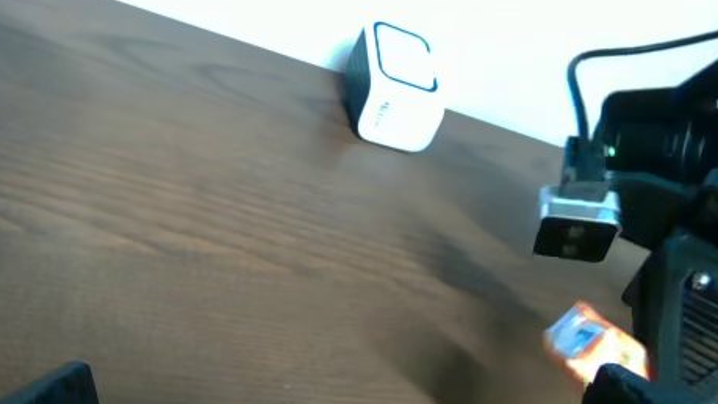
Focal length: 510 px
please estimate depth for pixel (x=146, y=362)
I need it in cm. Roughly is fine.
Its depth is about 24 centimeters.
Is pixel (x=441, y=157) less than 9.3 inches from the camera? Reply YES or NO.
NO
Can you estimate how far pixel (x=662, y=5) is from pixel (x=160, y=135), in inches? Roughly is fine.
Looks like 25 inches.
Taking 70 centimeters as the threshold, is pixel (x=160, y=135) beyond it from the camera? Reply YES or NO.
NO
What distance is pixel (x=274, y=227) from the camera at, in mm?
Roughly 354 millimeters.
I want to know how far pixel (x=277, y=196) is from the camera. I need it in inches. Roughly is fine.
Approximately 15 inches.
